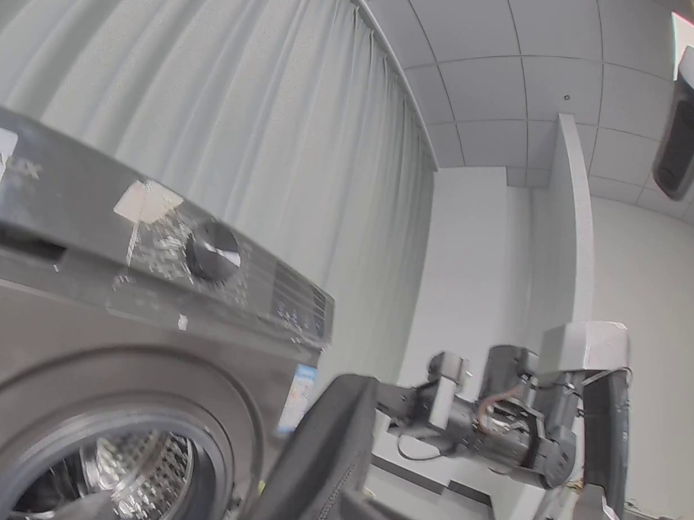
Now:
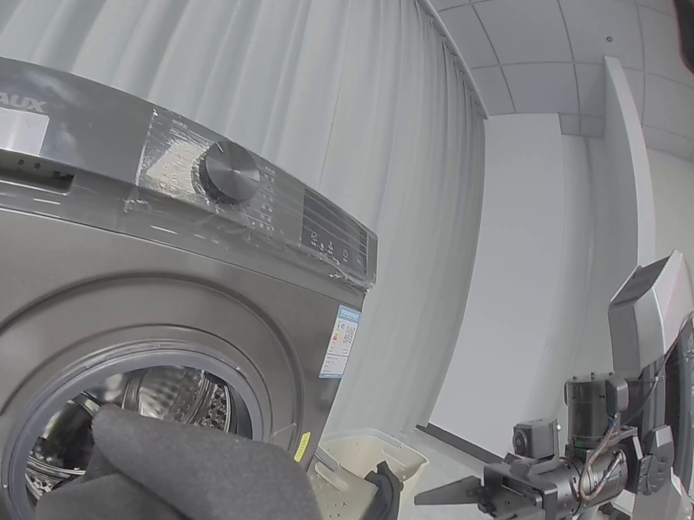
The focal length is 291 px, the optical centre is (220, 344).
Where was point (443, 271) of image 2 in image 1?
[388, 314]
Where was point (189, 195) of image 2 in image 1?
[175, 275]
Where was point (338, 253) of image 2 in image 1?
[301, 320]
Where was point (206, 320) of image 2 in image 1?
[179, 386]
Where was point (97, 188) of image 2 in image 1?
[87, 262]
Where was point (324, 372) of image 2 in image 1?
[281, 425]
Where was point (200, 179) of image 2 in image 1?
[186, 258]
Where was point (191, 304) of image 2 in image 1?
[167, 373]
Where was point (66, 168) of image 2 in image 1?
[59, 241]
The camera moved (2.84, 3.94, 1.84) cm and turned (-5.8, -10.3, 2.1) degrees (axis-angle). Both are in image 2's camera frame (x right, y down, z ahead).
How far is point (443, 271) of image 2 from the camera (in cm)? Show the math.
Match in image 1: (388, 314)
Lens distortion: too large to triangulate
Estimated depth ≈ 148.0 cm
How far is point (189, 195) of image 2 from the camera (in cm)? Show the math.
Match in image 1: (175, 275)
Lens distortion: too large to triangulate
Estimated depth ≈ 23.1 cm
